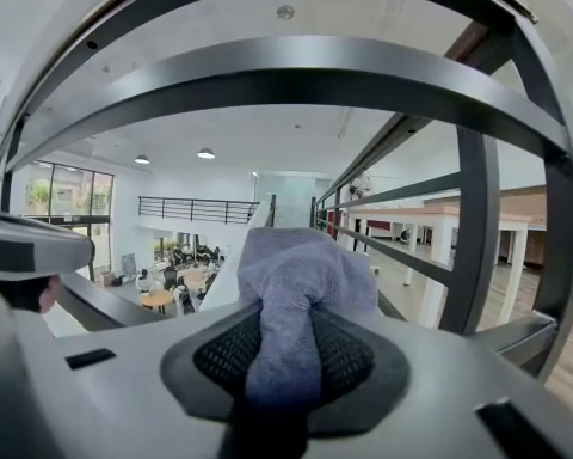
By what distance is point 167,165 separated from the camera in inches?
271.22

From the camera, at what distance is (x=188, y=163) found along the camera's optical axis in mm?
6737

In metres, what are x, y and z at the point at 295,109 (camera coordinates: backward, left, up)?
(-4.496, -0.264, 3.401)

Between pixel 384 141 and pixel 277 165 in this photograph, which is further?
pixel 277 165

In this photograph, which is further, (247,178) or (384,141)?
(247,178)

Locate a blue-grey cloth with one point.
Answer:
(296,270)

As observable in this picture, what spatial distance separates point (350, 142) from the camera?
588.8 centimetres

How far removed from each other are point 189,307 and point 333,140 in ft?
23.155

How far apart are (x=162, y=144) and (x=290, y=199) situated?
6209 mm

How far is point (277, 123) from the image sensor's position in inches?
212.56

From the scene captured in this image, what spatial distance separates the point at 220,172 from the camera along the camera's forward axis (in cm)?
677.5

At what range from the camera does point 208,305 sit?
2.360 metres

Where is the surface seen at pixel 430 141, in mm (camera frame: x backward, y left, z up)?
(-4526, -4667, 2735)

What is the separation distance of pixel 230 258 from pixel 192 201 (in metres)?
4.894

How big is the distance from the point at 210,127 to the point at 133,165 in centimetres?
431.3

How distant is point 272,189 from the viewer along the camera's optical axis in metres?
8.205

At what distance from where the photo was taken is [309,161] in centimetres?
626.2

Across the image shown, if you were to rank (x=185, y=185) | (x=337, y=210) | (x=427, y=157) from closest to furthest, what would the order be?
1. (x=337, y=210)
2. (x=427, y=157)
3. (x=185, y=185)
